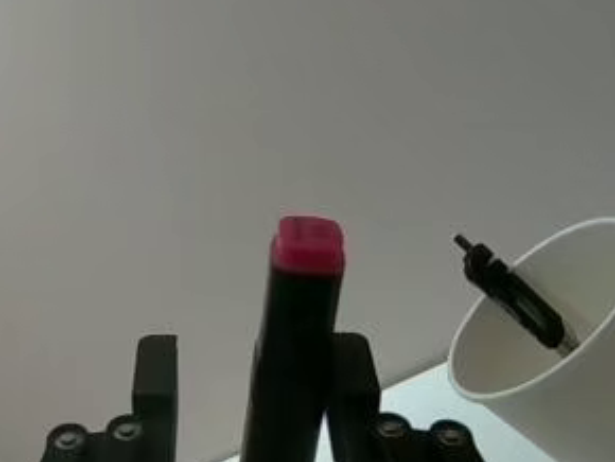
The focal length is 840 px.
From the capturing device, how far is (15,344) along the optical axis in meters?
0.82

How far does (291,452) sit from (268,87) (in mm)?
386

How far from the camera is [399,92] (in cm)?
50.0

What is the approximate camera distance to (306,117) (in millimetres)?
533

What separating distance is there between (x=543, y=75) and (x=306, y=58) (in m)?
0.14

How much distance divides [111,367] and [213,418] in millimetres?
108

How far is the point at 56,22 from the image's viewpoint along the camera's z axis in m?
0.55

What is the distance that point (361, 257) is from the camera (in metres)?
0.59

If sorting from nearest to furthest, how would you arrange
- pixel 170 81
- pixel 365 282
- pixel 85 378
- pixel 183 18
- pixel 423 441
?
1. pixel 423 441
2. pixel 183 18
3. pixel 170 81
4. pixel 365 282
5. pixel 85 378

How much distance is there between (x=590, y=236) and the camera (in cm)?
33.9

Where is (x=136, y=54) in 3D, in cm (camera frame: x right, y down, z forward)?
(-11.5, -11.9, 54.7)

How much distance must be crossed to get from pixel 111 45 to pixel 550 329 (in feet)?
1.14

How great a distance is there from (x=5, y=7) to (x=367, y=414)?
0.49 m

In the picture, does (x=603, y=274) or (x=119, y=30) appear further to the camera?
(x=119, y=30)

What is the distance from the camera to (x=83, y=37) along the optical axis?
0.55m

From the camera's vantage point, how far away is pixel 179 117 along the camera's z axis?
568 mm

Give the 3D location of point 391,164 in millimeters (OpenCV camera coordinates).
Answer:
(51, -43, 534)

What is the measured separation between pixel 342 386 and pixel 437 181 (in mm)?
379

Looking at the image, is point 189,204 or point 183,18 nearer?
point 183,18

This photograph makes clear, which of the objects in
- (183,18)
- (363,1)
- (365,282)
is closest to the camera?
(363,1)

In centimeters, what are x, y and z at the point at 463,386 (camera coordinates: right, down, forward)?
(5.7, 5.8, 32.3)

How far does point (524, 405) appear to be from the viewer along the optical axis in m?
0.29

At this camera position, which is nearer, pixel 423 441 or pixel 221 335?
pixel 423 441
